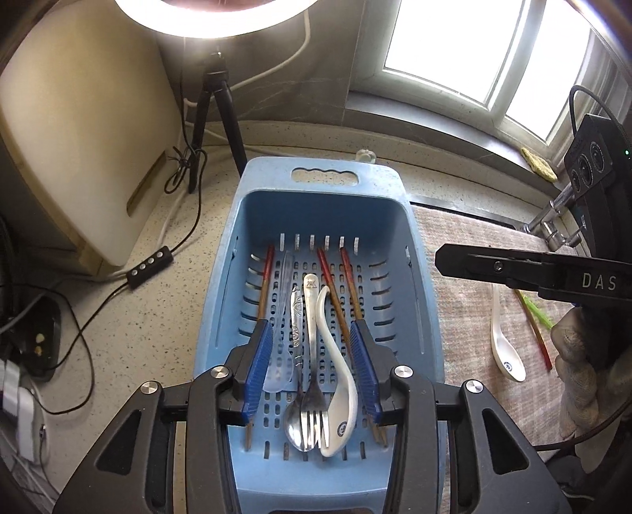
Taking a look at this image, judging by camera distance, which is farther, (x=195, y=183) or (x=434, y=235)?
(x=195, y=183)

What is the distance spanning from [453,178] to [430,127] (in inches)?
4.91

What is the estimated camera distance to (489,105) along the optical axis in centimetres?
38.3

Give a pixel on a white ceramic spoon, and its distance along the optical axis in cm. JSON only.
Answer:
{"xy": [340, 380], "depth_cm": 20.3}

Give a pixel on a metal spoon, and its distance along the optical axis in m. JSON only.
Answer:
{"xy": [296, 415], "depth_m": 0.187}

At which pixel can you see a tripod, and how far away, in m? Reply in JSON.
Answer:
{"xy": [228, 116], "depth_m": 0.244}

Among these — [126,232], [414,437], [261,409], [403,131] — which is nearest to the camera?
[414,437]

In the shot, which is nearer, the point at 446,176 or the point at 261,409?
the point at 261,409

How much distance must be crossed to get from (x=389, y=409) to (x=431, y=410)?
0.013 meters

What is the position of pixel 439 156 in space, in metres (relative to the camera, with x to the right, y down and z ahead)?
(0.253, -0.210, 0.401)

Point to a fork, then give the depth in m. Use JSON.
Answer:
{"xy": [312, 356], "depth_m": 0.220}

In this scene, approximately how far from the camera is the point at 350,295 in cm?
25.6

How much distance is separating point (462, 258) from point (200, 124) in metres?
0.316

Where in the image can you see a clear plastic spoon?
(283, 336)

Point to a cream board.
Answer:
[79, 158]

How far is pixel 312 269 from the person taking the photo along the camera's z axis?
0.275 metres

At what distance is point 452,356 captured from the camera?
0.210 meters

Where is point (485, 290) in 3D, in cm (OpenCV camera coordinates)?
(22.4, 3.5, 25.5)

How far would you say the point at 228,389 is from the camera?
0.073 metres

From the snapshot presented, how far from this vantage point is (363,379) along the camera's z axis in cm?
8.3

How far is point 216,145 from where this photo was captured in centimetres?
39.7

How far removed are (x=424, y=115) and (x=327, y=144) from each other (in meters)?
0.226

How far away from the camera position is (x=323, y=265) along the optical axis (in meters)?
0.272
